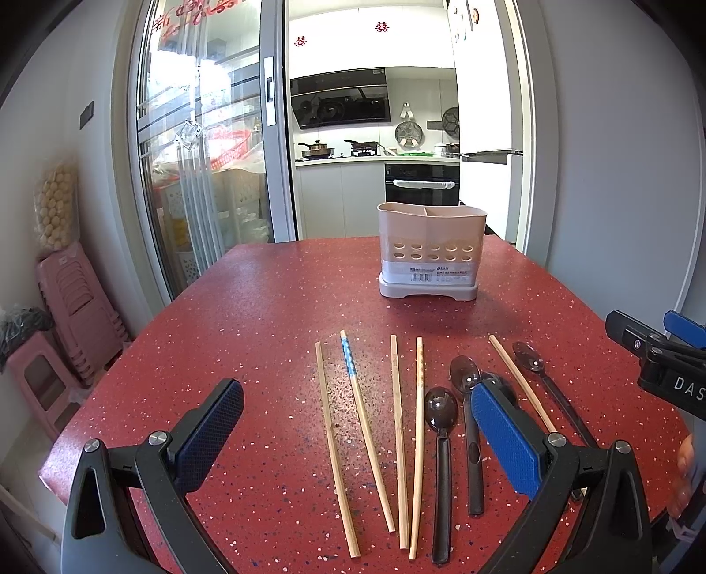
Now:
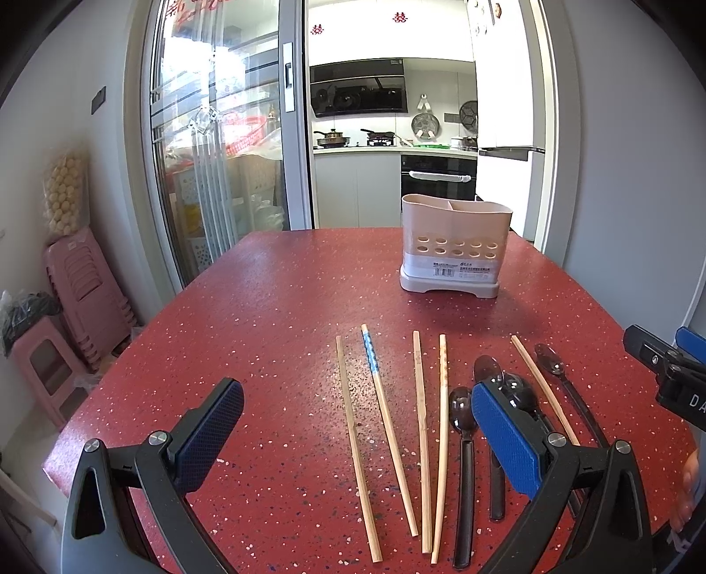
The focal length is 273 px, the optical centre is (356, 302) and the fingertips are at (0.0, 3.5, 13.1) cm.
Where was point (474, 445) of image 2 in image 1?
[450, 442]
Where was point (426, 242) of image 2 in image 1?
[402, 249]
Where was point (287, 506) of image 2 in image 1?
[268, 503]
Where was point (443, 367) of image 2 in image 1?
[419, 368]
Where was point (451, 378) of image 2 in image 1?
[427, 379]
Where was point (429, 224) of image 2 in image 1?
[404, 230]
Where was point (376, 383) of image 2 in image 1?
[353, 385]
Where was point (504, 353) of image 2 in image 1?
[482, 353]
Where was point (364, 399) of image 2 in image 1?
[342, 402]
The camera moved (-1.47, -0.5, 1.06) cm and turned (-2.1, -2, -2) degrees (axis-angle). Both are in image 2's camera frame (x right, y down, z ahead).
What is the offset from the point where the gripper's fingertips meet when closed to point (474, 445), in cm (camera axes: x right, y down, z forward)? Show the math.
Match in image 1: (450, 442)
Lens distortion: too large to triangulate
Estimated depth ~ 18.2 cm
Right of the camera ~ 9.4 cm
Down from the camera ~ 11.4 cm
From the fingertips = (right, down, depth) - fingertips = (9.4, 11.4, 18.2) - (0.0, 3.5, 13.1) = (9.4, 7.9, 5.1) cm
Between the fingers? no
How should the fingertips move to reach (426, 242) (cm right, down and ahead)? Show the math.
Match in image 1: (402, 249)
Lens distortion: too large to triangulate
Estimated depth ~ 35.2 cm
Right of the camera ~ 9.4 cm
Down from the camera ~ -8.0 cm
From the fingertips = (right, down, depth) - fingertips = (9.4, -8.0, 35.2) - (0.0, 3.5, 13.1) = (9.4, -11.5, 22.1) cm
Between the fingers? no
